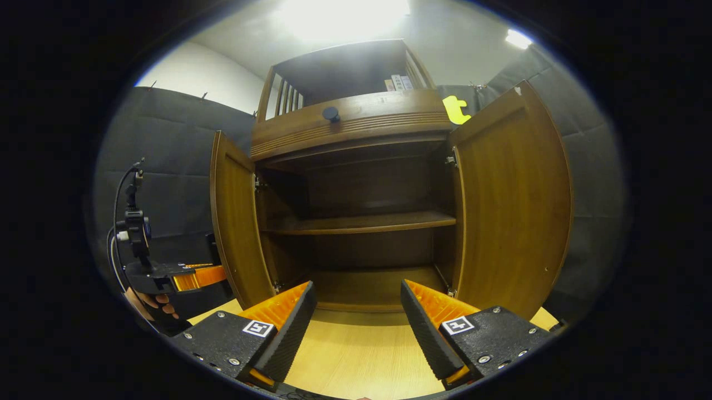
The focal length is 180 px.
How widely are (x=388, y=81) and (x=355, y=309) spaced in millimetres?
985

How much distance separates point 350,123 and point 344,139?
5.0 centimetres

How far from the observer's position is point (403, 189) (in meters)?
0.696

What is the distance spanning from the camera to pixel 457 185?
0.355 m

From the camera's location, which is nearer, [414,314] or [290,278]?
[414,314]

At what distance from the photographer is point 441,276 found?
1.726 feet

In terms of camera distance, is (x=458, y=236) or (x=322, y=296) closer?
(x=458, y=236)

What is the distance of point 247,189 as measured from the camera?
15.21 inches

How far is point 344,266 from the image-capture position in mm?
801

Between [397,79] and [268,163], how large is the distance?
2.148 ft

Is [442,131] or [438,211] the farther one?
[438,211]

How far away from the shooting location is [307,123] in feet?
1.292

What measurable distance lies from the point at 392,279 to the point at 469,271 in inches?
14.80

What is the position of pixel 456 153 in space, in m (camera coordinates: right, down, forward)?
(0.214, -0.125, 0.327)

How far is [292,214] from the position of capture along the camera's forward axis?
635mm

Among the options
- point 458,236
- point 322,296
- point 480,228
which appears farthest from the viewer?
point 322,296

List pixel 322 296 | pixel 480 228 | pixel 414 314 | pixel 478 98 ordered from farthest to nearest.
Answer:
1. pixel 478 98
2. pixel 322 296
3. pixel 480 228
4. pixel 414 314

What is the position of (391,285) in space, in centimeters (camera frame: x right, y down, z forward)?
(12.6, 33.4, 58.3)

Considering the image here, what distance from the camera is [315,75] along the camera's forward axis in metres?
0.585

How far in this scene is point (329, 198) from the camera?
751 mm

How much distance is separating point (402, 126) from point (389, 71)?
0.524m

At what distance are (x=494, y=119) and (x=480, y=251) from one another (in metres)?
0.263

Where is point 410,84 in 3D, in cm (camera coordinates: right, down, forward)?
(22.1, -56.2, 55.9)
